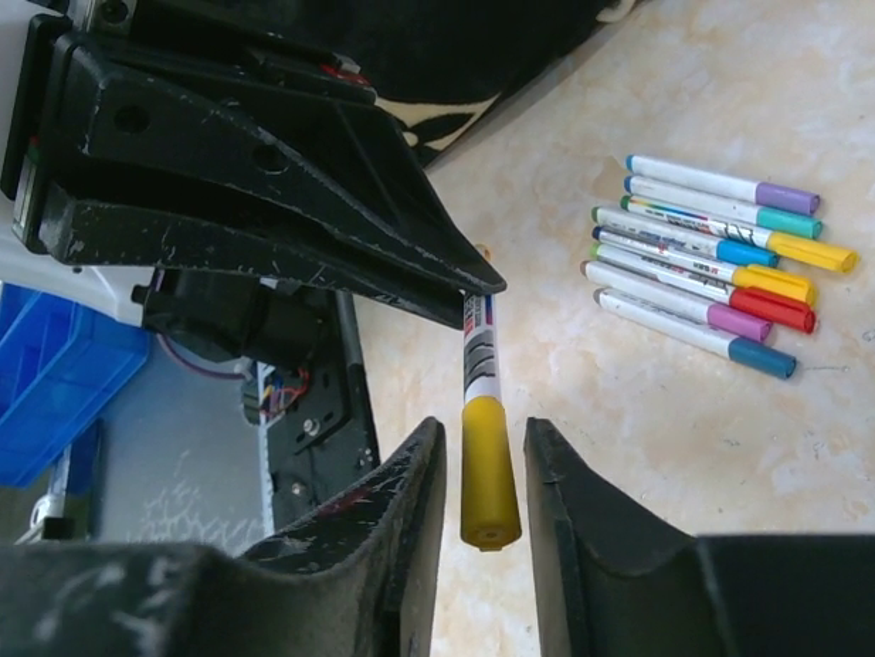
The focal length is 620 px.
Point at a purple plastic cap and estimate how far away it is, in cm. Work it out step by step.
Position in the image: (790, 199)
Edge pixels: (757, 192), (819, 206)
Span in the image = √((819 - 757)² + (206 - 192)²) = 64 px
Actual span ≈ 3.1 cm
Depth = focal length × actual span / span in the image = 620 × 3.1 / 64 = 30.0 cm
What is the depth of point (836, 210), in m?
0.31
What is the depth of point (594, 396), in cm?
35.7
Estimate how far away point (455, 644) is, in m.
0.36
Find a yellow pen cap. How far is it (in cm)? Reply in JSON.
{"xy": [489, 518], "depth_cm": 12.6}
